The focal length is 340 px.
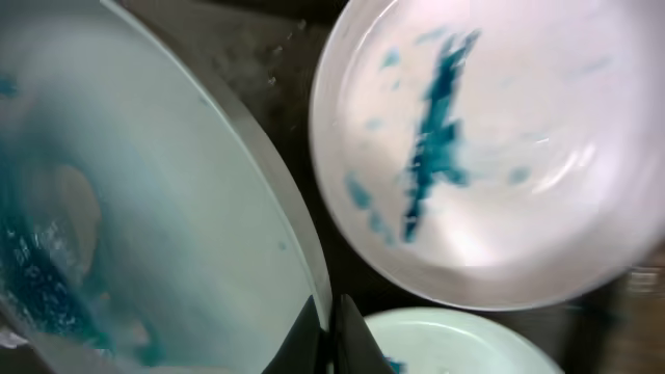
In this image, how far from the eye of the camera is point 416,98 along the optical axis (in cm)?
17.7

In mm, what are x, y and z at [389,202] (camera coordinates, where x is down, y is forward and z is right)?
(9, 185, 33)

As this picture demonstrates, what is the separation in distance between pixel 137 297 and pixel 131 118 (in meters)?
0.06

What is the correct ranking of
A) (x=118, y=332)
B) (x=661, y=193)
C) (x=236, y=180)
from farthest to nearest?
(x=661, y=193) > (x=118, y=332) > (x=236, y=180)

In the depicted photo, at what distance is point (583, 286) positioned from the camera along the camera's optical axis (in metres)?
0.18

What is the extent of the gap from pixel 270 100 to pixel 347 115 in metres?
0.04

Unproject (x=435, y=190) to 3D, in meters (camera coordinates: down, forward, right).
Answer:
(0.003, 0.187, 0.059)

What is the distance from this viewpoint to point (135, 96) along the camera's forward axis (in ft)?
0.31

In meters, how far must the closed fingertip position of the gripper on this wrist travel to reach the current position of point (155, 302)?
0.06

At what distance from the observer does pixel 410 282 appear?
183mm

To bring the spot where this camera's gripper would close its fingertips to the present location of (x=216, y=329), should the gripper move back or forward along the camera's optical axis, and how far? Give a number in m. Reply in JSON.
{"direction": "forward", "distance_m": 0.020}

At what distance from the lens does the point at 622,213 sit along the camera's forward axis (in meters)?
0.18

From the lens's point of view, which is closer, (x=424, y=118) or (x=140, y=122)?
(x=140, y=122)

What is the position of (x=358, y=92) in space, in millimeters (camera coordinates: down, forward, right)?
(-47, 172, 15)

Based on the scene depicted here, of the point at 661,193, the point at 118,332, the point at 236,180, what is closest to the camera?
the point at 236,180

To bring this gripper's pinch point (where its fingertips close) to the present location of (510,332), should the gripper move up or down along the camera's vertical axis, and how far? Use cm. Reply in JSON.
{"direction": "down", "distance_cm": 4.5}

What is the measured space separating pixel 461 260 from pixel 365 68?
4.62 inches

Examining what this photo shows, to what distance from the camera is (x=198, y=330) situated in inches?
4.60

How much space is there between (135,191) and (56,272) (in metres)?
0.05

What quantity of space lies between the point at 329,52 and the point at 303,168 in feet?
0.20

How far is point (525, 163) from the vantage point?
18.5 cm

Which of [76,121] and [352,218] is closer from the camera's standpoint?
[76,121]

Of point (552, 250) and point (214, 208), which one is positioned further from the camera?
point (552, 250)

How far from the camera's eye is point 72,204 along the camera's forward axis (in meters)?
0.11

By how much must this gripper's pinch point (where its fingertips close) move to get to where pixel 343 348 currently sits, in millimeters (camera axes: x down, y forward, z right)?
(-4, -31, 3)

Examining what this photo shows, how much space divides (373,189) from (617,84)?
135mm

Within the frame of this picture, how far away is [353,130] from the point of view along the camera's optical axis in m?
0.18
